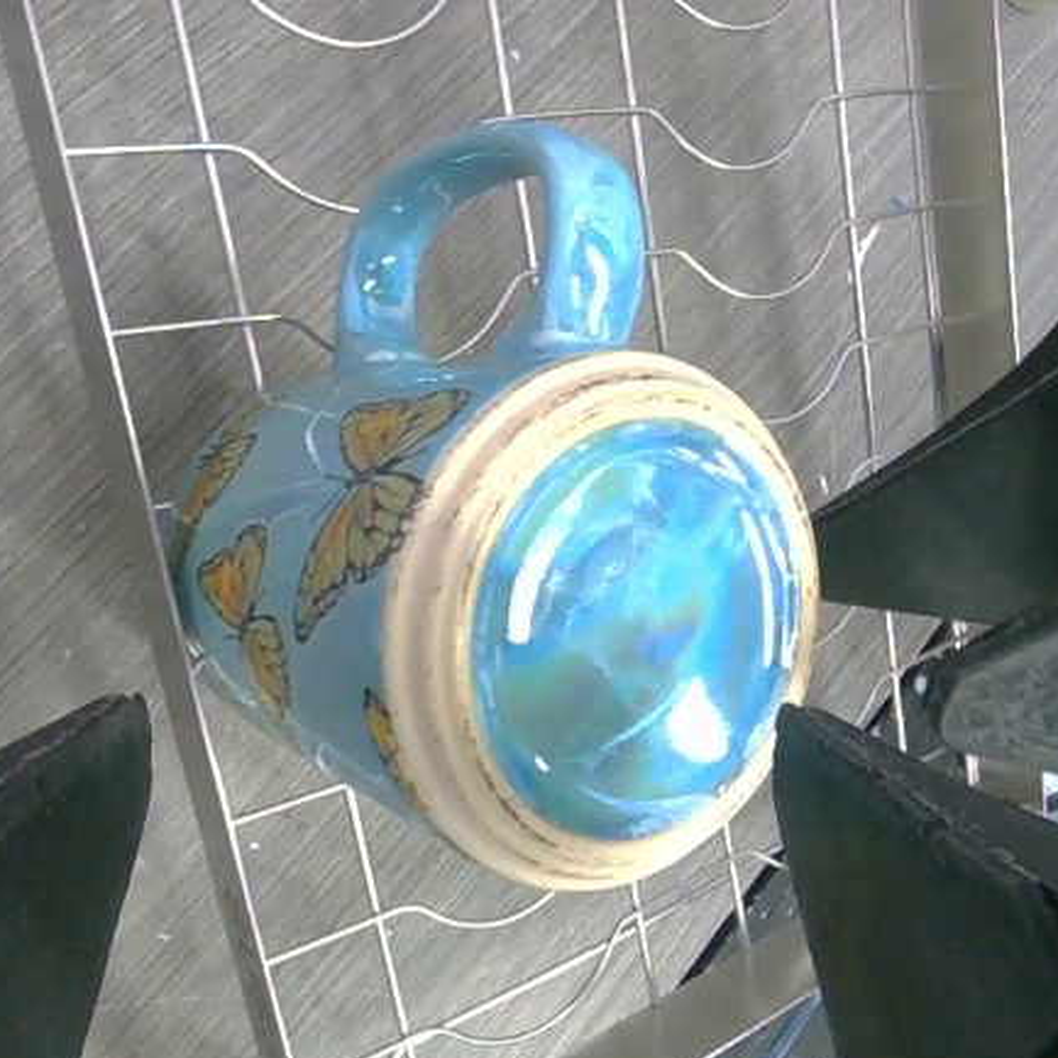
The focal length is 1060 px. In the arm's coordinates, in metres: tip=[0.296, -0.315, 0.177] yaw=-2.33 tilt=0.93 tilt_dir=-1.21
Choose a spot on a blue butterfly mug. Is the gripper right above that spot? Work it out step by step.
Blue butterfly mug: pixel (494, 543)
Spot straight below the gripper: (458, 719)
Error right in the image ≈ 0.001 m
Error up in the image ≈ 0.025 m
Image right, in the arm's axes = (cos(yaw), sin(yaw)) = (cos(-2.33), sin(-2.33)) = (-0.688, -0.725)
Image up, in the arm's axes = (-sin(yaw), cos(yaw)) = (0.725, -0.688)
Move = error right * image right + error up * image up = 0.001 * (-0.688, -0.725) + 0.025 * (0.725, -0.688) = (0.017, -0.018) m
Goal = tip + move = (0.296, -0.315) + (0.017, -0.018) = (0.313, -0.333) m
Distance to move = sqrt(0.017^2 + (-0.018)^2) = 0.025 m
Lined up (within 0.02 m)? 0.025 >= 0.02, so no
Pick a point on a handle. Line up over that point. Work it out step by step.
Handle: pixel (587, 294)
Spot straight below the gripper: (458, 719)
Error right in the image ≈ 0.029 m
Error up in the image ≈ 0.064 m
Image right, in the arm's axes = (cos(yaw), sin(yaw)) = (cos(-2.33), sin(-2.33)) = (-0.688, -0.725)
Image up, in the arm's axes = (-sin(yaw), cos(yaw)) = (0.725, -0.688)
Move = error right * image right + error up * image up = 0.029 * (-0.688, -0.725) + 0.064 * (0.725, -0.688) = (0.026, -0.065) m
Goal = tip + move = (0.296, -0.315) + (0.026, -0.065) = (0.322, -0.380) m
Distance to move = sqrt(0.026^2 + (-0.065)^2) = 0.070 m
Lined up to begin with (within 0.02 m)? 0.070 >= 0.02, so no
